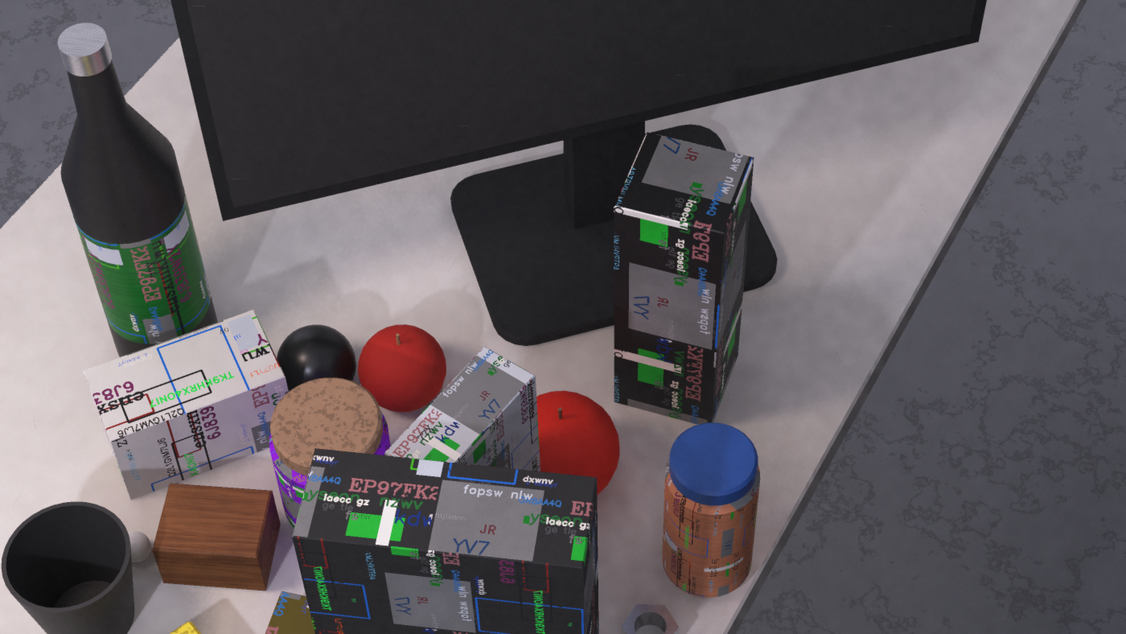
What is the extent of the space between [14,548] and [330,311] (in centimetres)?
31.3

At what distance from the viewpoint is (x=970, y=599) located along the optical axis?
207.3 cm

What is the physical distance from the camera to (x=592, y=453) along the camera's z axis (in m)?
1.330

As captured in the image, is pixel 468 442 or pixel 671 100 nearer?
pixel 468 442

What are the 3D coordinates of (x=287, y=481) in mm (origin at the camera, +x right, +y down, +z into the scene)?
(-180, 108, 1312)

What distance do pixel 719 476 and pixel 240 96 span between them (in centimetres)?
39.5

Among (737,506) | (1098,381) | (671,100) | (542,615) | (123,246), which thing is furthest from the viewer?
(1098,381)

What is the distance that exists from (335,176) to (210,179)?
0.735 feet

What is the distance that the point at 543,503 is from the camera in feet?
3.713

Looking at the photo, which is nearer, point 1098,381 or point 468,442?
point 468,442

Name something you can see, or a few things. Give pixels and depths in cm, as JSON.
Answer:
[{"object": "cup", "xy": [72, 570], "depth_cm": 133.3}]

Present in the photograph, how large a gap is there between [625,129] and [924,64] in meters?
0.318

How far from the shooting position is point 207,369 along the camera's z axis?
136.5cm

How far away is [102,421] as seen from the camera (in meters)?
1.356

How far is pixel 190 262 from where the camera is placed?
1388 mm

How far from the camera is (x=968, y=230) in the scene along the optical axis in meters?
2.380

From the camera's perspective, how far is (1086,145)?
2.461 meters

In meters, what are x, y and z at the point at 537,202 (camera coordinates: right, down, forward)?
(-0.019, -0.088, 1.537)
